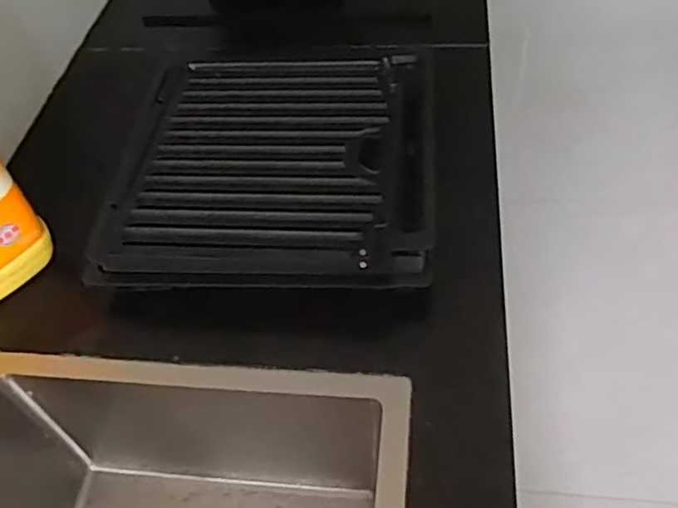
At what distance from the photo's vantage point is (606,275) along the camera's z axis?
1630mm

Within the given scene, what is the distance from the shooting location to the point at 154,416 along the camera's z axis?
703 mm

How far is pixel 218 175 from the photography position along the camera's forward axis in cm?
65.8

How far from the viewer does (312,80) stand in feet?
2.41

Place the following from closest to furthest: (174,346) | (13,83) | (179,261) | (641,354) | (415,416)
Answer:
(415,416) → (179,261) → (174,346) → (13,83) → (641,354)

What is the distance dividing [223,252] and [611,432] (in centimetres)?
106.3

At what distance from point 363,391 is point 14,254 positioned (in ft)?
1.17

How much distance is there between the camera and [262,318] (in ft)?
2.22

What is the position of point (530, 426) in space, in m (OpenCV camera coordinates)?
(0.409, 0.368, 1.363)

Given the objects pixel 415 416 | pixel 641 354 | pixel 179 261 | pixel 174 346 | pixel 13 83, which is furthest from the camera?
pixel 641 354

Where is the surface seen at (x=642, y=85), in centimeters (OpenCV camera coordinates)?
(106.5, -59.3, 223.7)

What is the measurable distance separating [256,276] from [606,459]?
40.73 inches

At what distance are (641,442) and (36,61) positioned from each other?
1289mm

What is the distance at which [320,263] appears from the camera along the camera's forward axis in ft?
1.94

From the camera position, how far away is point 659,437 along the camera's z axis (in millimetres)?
1307

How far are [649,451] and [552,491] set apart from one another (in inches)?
8.41

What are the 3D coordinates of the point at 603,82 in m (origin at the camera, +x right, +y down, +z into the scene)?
(0.972, -0.630, 2.344)

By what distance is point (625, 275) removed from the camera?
1599 millimetres

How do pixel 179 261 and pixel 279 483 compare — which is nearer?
pixel 179 261

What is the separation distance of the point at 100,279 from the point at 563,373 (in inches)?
42.47

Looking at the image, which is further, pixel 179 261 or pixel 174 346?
pixel 174 346

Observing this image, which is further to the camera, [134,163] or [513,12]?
[513,12]

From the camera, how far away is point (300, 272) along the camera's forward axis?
597 millimetres
